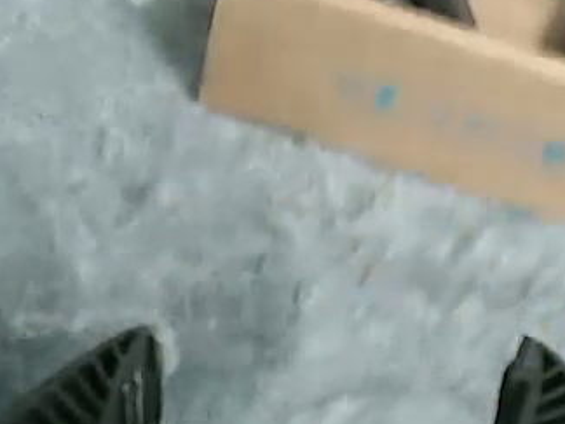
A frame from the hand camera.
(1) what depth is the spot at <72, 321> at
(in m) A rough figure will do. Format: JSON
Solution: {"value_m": 0.18}
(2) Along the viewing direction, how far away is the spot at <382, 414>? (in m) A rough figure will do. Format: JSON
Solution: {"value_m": 0.18}
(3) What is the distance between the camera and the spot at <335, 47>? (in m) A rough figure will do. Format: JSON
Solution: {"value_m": 0.19}
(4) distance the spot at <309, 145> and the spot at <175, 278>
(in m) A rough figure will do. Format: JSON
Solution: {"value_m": 0.06}
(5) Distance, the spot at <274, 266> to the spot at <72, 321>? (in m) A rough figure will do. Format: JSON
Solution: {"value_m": 0.05}
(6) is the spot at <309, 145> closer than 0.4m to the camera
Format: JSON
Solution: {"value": true}
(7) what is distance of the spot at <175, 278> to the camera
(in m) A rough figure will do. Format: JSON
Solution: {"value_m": 0.19}
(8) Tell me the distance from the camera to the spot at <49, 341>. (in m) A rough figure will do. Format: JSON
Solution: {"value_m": 0.17}
